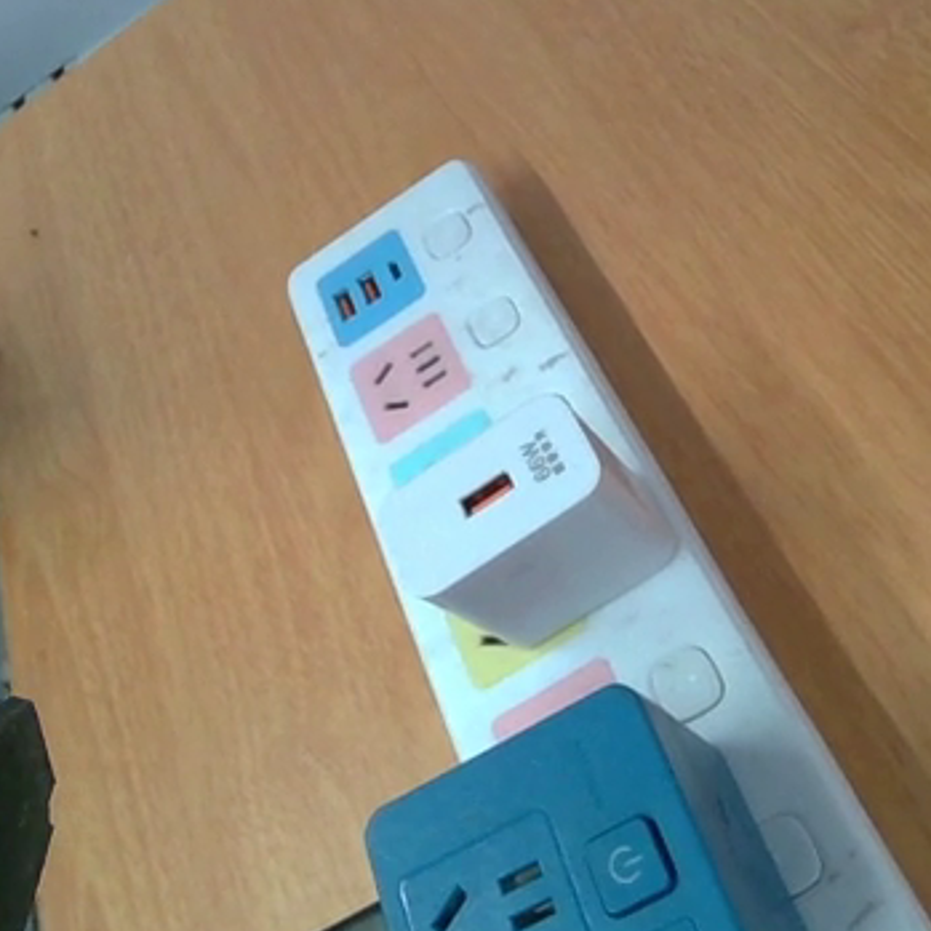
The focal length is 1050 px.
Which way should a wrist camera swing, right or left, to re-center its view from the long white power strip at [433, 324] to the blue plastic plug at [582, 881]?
right
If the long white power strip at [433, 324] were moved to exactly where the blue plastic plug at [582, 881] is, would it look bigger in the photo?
yes
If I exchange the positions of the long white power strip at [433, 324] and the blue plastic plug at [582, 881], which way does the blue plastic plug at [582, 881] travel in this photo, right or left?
left
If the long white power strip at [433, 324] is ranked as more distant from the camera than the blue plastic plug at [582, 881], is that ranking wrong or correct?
correct
